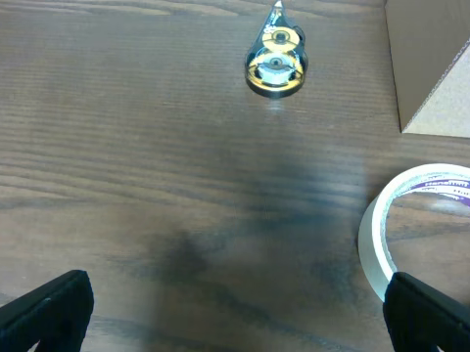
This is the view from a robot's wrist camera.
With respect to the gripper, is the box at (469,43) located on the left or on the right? right
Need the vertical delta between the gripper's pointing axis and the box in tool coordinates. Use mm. up by 63
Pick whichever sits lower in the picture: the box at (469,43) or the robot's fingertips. the robot's fingertips
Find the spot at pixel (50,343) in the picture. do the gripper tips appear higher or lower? higher
